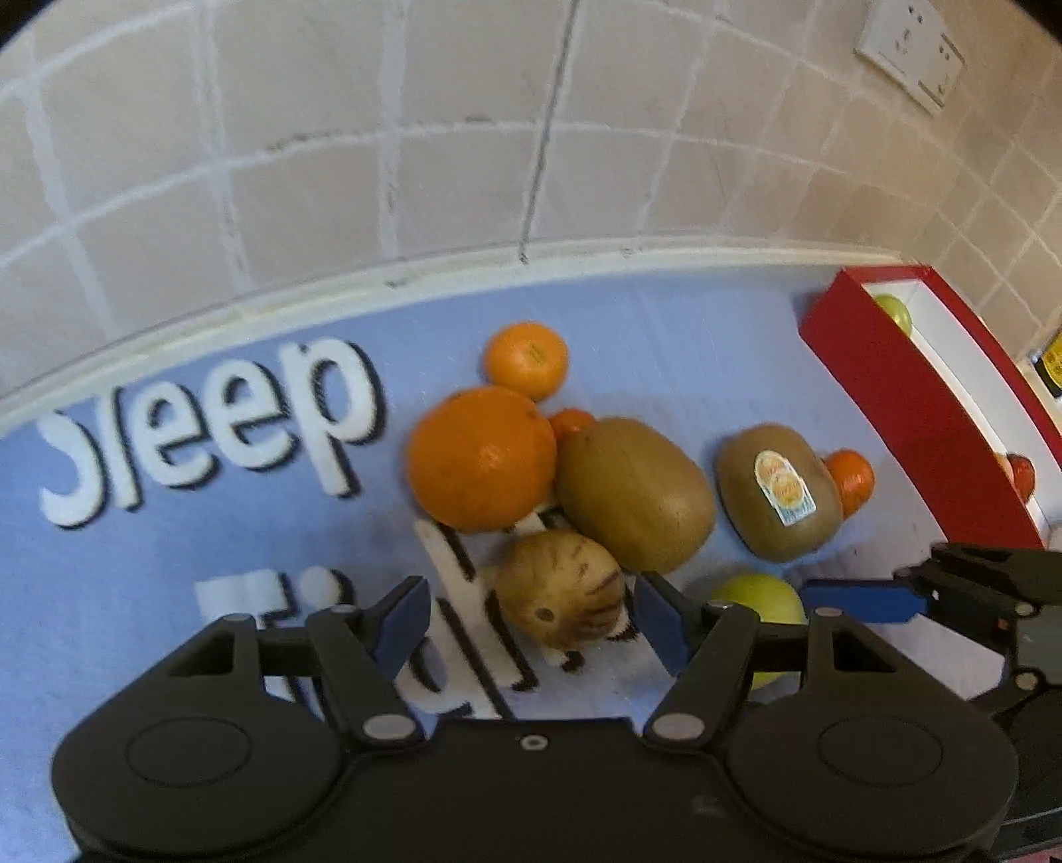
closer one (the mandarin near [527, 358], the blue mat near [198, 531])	blue mat
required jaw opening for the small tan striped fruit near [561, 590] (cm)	4.3
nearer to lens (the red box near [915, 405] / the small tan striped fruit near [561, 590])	small tan striped fruit
